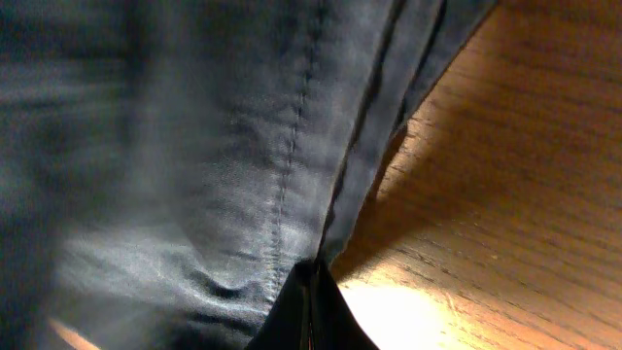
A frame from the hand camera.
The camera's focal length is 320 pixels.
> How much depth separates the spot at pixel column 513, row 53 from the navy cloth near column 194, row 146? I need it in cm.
About 4.2 cm
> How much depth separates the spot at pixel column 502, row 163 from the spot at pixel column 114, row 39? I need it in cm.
About 2.5 cm
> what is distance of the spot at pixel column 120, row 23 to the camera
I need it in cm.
About 8.2 cm
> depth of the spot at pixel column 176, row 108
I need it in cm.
About 9.0 cm
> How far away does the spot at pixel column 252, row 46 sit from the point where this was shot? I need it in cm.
About 7.0 cm
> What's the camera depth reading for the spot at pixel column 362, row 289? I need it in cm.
About 9.3 cm
